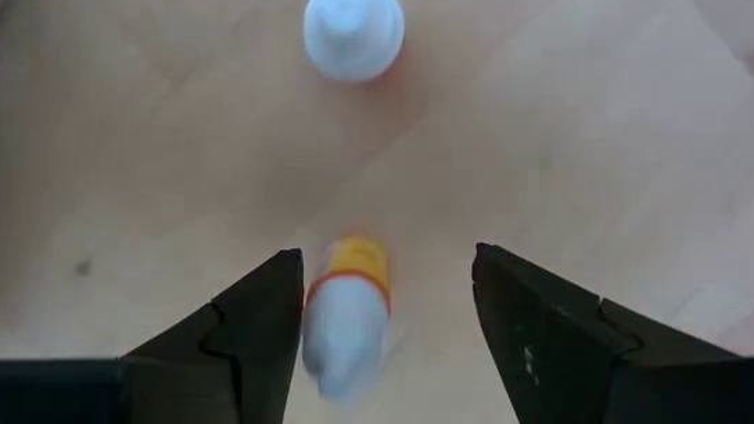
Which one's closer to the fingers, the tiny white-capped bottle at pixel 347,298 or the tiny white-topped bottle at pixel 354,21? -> tiny white-capped bottle
